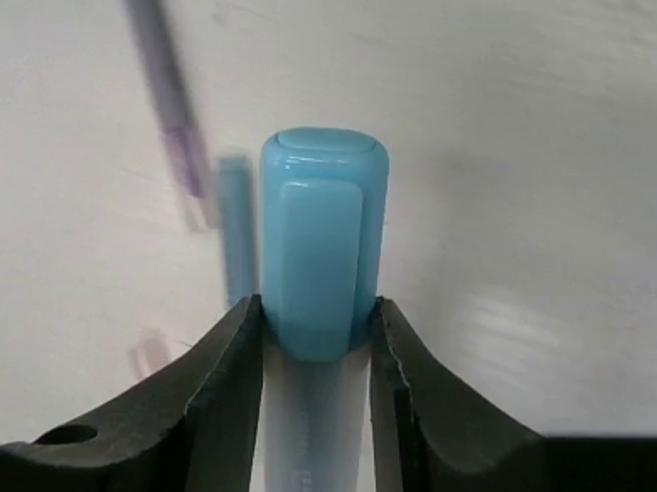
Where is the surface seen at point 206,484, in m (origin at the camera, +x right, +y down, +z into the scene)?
(-0.015, 0.029, 0.080)

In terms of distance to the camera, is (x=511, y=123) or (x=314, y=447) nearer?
(x=314, y=447)

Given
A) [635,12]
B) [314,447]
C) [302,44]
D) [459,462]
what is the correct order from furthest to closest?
[302,44]
[635,12]
[314,447]
[459,462]

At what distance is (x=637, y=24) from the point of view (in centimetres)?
18.2

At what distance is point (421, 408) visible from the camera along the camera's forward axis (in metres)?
0.084

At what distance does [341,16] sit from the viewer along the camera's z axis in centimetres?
21.8

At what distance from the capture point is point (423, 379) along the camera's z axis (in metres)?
0.095

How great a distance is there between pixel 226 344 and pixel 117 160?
0.589 ft

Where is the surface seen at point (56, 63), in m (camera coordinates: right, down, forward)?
(-0.112, -0.075, 0.272)

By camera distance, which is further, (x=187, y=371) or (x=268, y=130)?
(x=268, y=130)

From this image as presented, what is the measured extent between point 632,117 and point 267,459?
139 millimetres

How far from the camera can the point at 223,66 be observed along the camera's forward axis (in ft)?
0.788

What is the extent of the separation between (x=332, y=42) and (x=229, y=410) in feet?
0.509

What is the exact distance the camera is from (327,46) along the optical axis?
0.728ft

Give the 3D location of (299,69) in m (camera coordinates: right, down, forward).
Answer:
(-0.010, -0.061, 0.228)

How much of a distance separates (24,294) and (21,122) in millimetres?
78

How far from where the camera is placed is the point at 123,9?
0.253 metres

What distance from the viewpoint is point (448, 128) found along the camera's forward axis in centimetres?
21.1

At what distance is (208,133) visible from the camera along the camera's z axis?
248 mm

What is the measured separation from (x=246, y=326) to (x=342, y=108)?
0.395 feet

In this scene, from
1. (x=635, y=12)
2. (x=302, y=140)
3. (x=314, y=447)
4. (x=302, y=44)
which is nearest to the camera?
(x=302, y=140)

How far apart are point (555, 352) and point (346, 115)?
10.4cm

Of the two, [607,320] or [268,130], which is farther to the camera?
[268,130]
